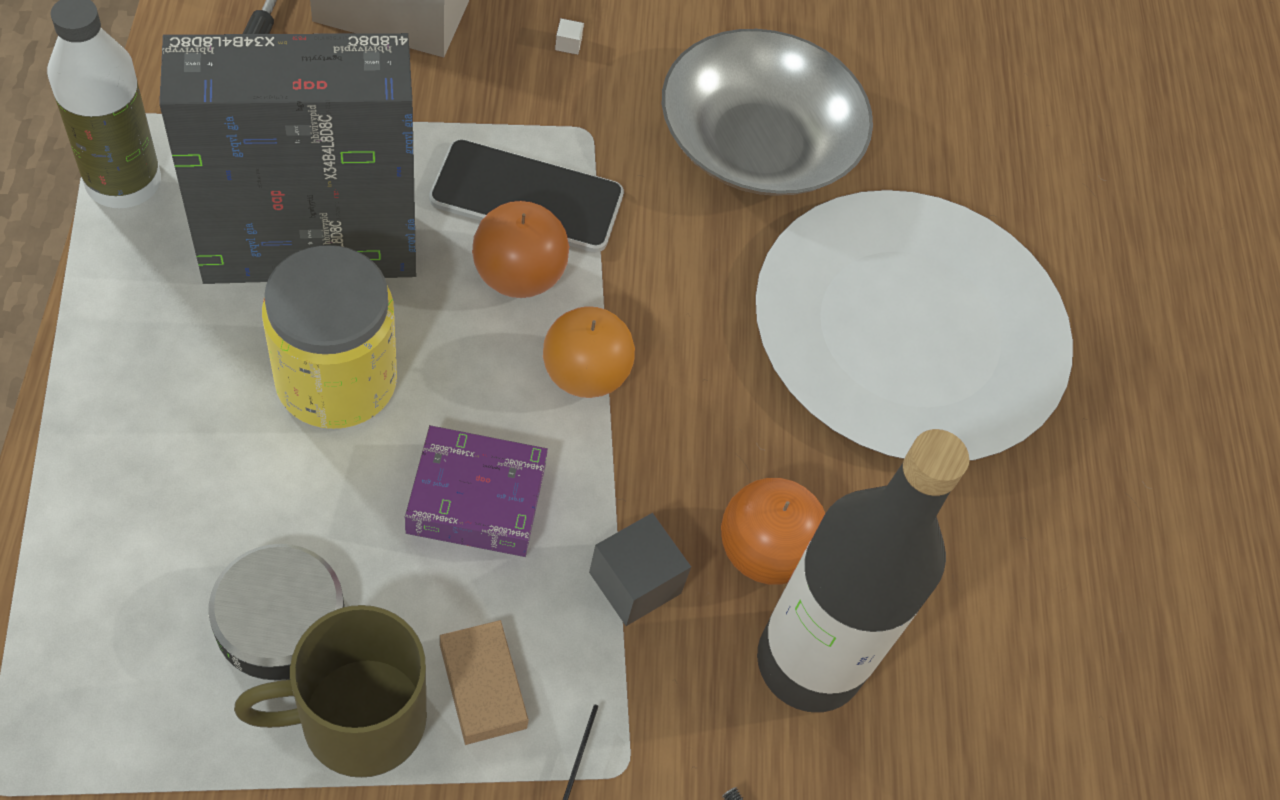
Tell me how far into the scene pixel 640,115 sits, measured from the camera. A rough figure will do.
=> Approx. 1233mm
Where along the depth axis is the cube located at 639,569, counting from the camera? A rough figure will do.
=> Approx. 972mm
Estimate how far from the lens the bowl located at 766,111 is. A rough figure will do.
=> Approx. 1247mm
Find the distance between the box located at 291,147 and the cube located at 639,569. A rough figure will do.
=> Approx. 365mm
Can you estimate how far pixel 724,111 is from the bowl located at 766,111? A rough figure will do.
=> Approx. 37mm
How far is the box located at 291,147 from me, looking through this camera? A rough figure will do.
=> Approx. 975mm
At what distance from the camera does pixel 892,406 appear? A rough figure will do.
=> Approx. 1110mm
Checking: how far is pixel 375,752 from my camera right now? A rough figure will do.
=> Approx. 887mm
